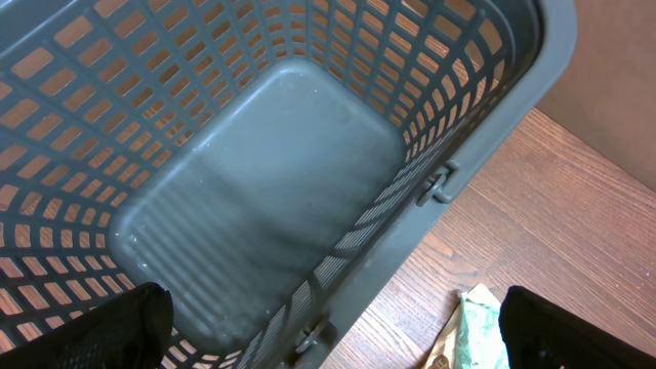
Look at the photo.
> Align with the grey basket at [257, 195]: left or right?
Left.
> How far does the TCP still need to travel forward to reach the level of the grey basket at [257, 195]?
12.2 in.
